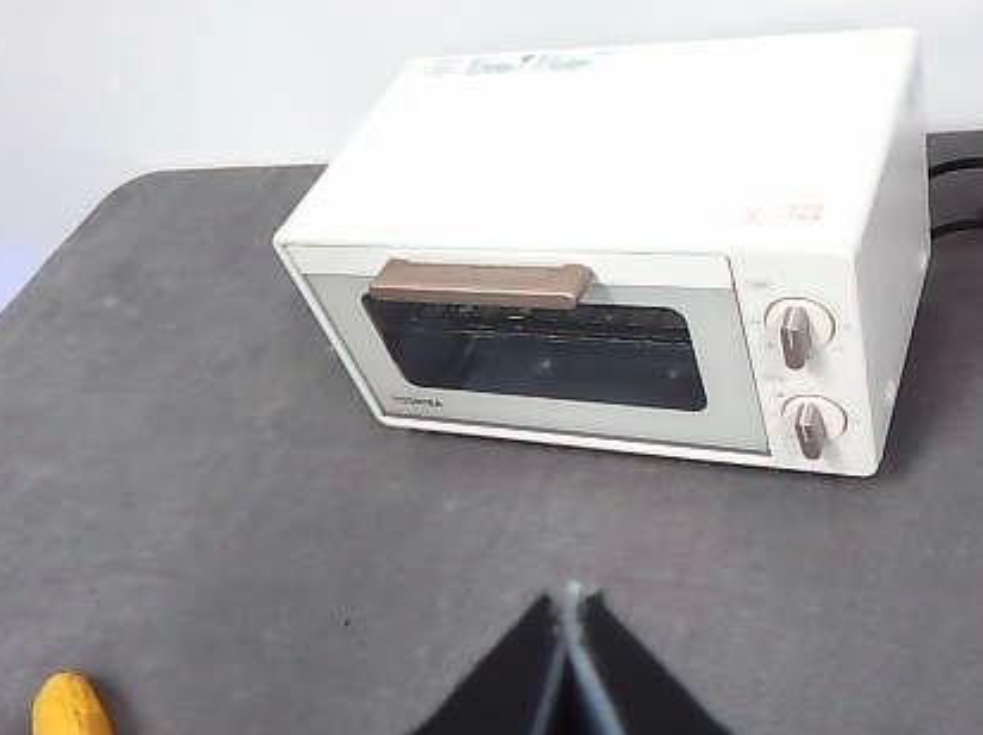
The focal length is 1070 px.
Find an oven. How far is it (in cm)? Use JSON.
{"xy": [617, 250], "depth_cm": 57.2}
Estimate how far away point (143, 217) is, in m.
1.149
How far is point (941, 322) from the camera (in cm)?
75.0
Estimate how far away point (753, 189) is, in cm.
57.0
